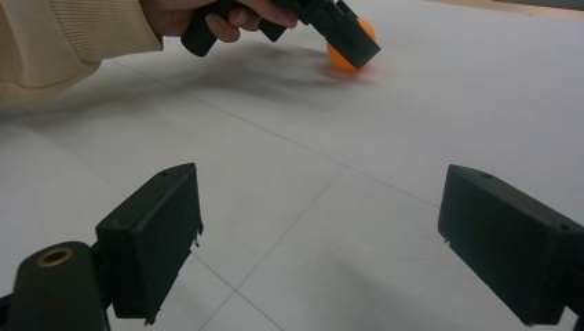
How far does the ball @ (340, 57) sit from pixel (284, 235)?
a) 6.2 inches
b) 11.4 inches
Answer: a
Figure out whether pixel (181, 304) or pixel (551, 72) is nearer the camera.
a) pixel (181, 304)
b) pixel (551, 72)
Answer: a
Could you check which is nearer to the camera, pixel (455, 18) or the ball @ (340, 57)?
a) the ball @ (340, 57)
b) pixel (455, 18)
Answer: a
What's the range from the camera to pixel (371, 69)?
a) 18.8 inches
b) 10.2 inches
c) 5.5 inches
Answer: b
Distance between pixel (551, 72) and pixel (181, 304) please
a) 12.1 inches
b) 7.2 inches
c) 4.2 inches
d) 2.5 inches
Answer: a
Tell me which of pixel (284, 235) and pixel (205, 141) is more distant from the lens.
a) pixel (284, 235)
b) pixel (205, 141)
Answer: b
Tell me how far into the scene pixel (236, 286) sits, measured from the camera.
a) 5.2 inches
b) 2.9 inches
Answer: a
